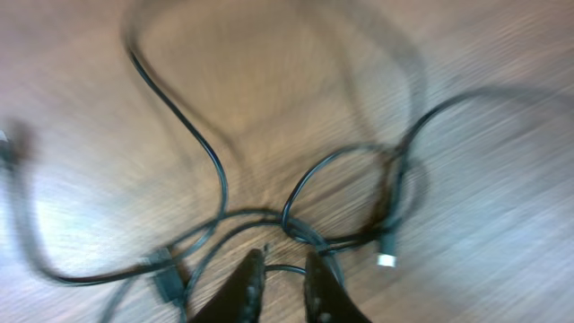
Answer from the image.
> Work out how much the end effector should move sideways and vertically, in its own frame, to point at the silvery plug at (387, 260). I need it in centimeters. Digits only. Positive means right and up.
6.2, -6.0
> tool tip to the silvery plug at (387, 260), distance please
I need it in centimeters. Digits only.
10.7
